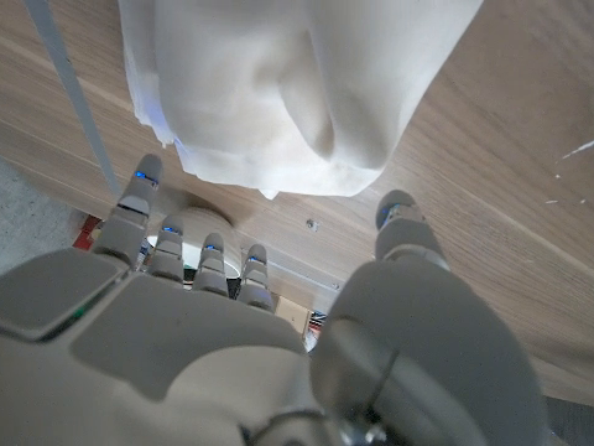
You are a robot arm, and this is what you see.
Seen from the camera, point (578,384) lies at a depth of 25.4 in.
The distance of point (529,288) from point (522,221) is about 5.4 in.
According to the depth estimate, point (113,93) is 8.7 in from the camera.
